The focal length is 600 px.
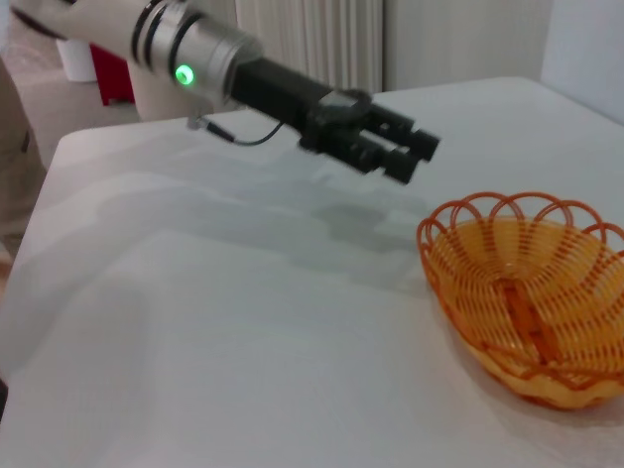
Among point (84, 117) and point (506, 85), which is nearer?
point (506, 85)

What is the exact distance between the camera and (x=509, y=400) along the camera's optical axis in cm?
31.0

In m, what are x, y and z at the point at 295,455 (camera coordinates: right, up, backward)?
(-0.008, -0.106, -0.289)

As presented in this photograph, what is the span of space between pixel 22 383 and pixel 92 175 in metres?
0.29

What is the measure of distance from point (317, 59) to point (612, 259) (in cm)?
159.7

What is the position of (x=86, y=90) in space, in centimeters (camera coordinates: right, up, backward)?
(-103.7, 66.1, -280.4)

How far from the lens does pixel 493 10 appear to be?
46.69 inches

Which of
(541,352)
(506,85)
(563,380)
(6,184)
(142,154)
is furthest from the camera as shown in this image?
(6,184)

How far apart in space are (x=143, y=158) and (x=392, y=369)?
395 millimetres

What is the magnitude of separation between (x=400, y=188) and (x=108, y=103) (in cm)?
234.7

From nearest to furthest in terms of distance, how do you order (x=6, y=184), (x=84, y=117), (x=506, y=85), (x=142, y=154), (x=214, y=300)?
(x=214, y=300) → (x=142, y=154) → (x=506, y=85) → (x=6, y=184) → (x=84, y=117)

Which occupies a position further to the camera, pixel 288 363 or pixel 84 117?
pixel 84 117

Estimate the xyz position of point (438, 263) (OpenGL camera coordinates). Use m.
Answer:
(0.079, -0.018, -0.373)

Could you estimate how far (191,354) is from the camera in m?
0.35

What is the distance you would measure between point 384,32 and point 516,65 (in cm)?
76.2

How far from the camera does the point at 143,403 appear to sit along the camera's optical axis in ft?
1.07

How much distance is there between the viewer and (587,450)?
28.1cm

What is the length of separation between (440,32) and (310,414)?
4.236ft

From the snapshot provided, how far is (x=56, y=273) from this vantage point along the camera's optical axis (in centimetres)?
44.3

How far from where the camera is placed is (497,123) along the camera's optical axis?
653 mm

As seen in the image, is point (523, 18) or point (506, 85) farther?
point (523, 18)

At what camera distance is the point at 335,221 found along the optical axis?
1.588ft

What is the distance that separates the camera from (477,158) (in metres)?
0.58
